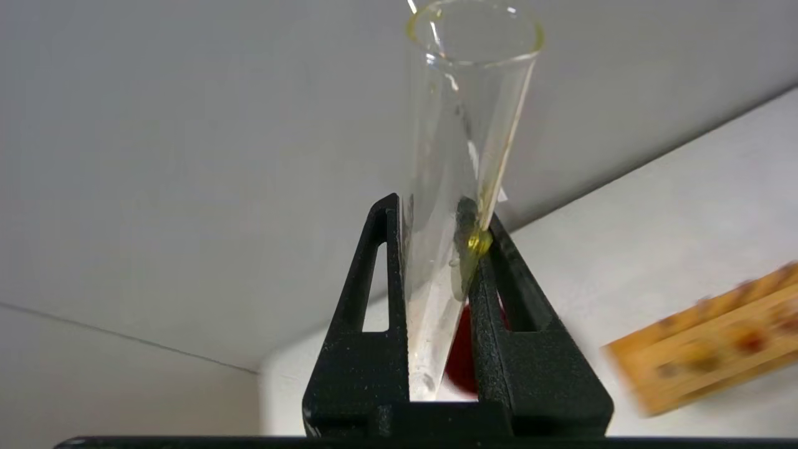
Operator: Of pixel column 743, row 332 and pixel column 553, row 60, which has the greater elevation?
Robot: Pixel column 553, row 60.
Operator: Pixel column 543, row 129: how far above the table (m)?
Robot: 0.128 metres.
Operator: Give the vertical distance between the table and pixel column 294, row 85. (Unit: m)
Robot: 0.298 metres.
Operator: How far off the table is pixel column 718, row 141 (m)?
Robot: 0.000 metres.
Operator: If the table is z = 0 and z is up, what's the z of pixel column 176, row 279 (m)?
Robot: 0.204 metres.
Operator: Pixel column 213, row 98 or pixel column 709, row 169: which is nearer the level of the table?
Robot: Pixel column 709, row 169.
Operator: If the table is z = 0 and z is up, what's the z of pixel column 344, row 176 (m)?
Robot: 0.204 metres.
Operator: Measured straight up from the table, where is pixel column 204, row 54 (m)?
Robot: 0.347 metres.
